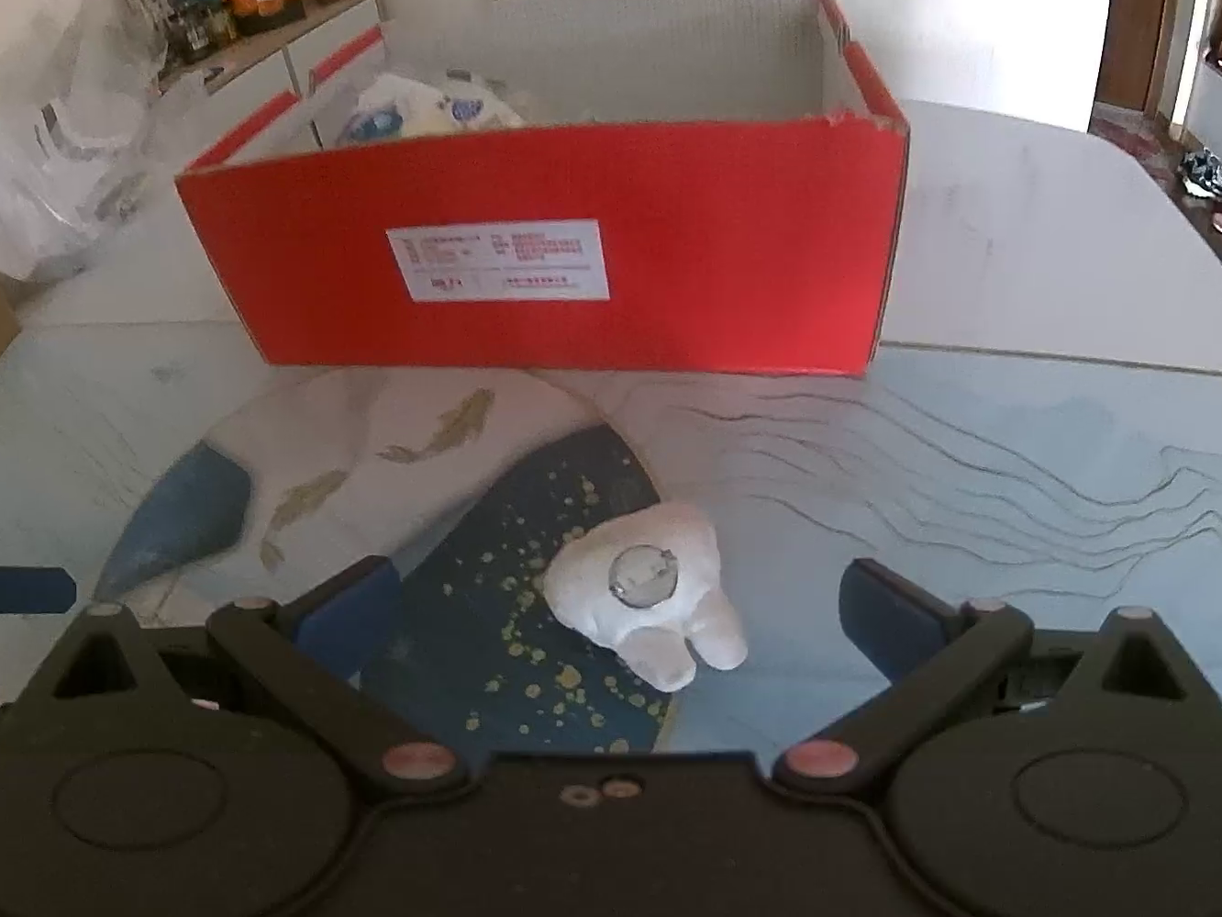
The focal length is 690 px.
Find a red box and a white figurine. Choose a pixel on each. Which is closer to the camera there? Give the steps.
Red box: at (565, 246), depth ≈ 23.2 cm
White figurine: at (648, 604), depth ≈ 17.9 cm
Comparison: 17.9 < 23.2
Closer: white figurine
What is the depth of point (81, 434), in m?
0.297
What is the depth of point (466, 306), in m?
0.261
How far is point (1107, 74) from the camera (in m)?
2.069
